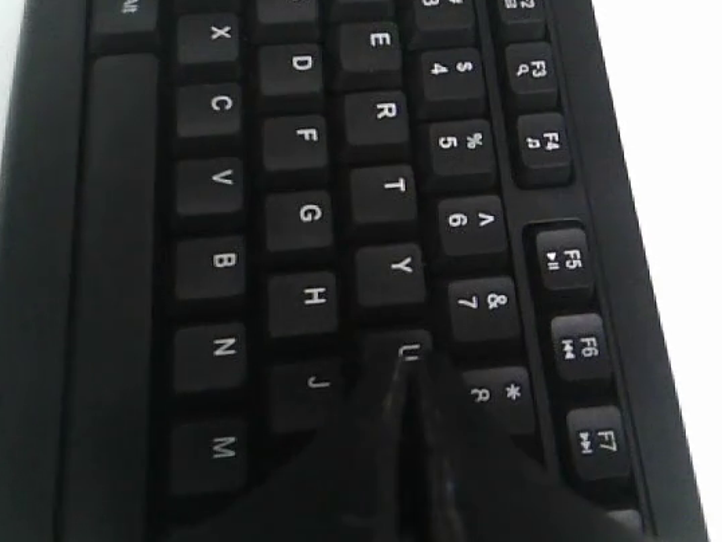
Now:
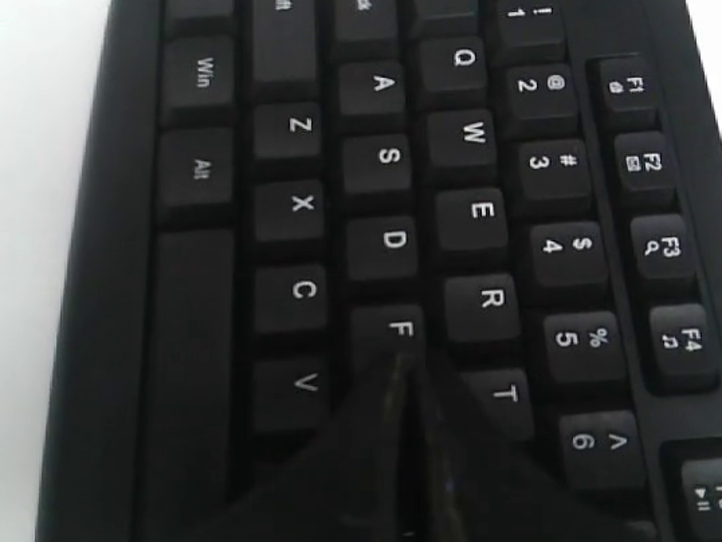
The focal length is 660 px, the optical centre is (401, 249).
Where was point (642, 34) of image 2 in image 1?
out of view
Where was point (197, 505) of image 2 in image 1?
[126, 273]
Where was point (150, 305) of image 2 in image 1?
[84, 118]
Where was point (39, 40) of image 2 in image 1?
out of view
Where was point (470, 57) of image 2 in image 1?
out of view
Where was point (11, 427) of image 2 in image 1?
out of view
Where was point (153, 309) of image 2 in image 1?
[86, 120]
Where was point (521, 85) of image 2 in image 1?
out of view
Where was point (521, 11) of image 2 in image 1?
out of view
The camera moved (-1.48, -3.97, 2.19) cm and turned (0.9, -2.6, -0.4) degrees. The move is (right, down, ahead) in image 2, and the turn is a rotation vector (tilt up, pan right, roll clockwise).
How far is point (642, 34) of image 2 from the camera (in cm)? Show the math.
In image 1: out of view, so can't triangulate
Estimated depth ≈ 15.7 cm
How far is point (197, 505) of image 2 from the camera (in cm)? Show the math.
In image 1: (126, 273)
Lens distortion: small
Corrected for the turn = (126, 273) rotated by (-0.9, 2.6, 0.4) degrees = (160, 281)
Parallax in y = 281 - 505 = -224 px
Pixels from centre = 281 - 249 = 32 px
Depth = (focal length * move down - pixels from centre * move ahead) / parallax = (660 * (-3.97) - 32 * 2.19) / (-224) = (-2620.2 - 70.08) / (-224) = -2690.28 / (-224) = 12.0 cm
